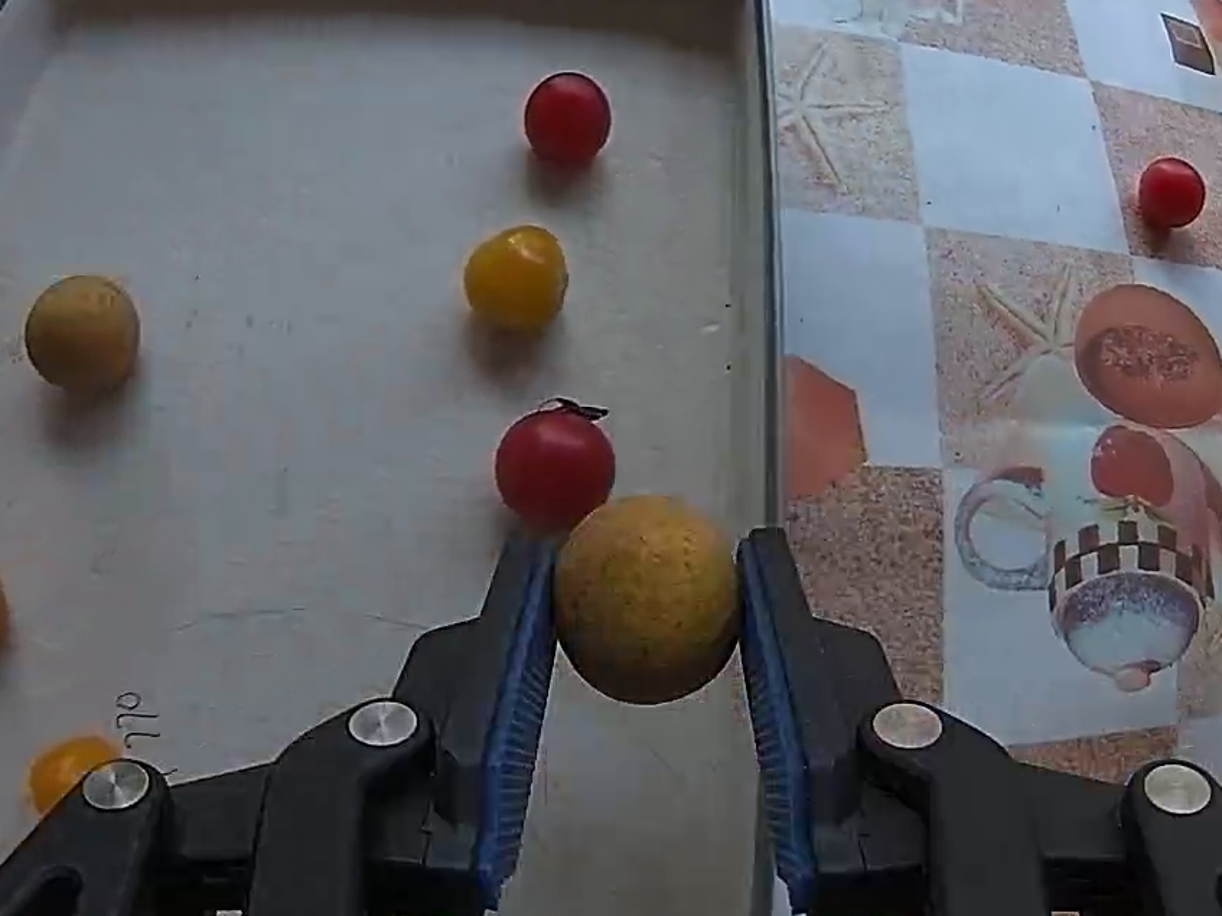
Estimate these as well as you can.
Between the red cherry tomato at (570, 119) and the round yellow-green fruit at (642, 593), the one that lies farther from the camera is the red cherry tomato.
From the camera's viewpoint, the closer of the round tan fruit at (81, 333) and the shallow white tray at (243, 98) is the round tan fruit.
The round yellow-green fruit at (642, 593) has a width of twenty-three millimetres.
